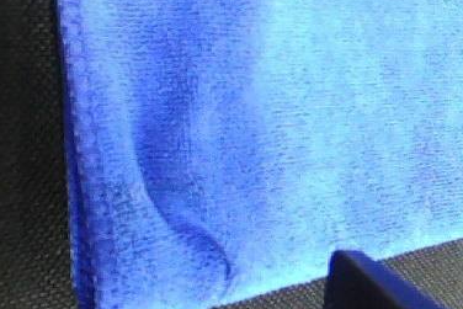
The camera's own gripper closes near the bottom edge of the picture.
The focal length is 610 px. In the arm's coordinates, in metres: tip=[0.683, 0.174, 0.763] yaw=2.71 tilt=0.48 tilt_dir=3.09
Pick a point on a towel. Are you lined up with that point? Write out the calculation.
Towel: pixel (302, 46)
Going straight down, the gripper lands at: (106, 259)
Error right in the image ≈ 0.063 m
Error up in the image ≈ 0.048 m
Image right, in the arm's axes = (cos(yaw), sin(yaw)) = (cos(2.71), sin(2.71)) = (-0.908, 0.418)
Image up, in the arm's axes = (-sin(yaw), cos(yaw)) = (-0.418, -0.908)
Move = error right × image right + error up × image up = 0.063 × (-0.908, 0.418) + 0.048 × (-0.418, -0.908) = (-0.077, -0.017) m
New position = tip + move = (0.683, 0.174) + (-0.077, -0.017) = (0.606, 0.157) m
Distance to move = √((-0.077)² + (-0.017)²) = 0.079 m
Lined up (within 0.02 m)? 0.079 ≥ 0.02, so no
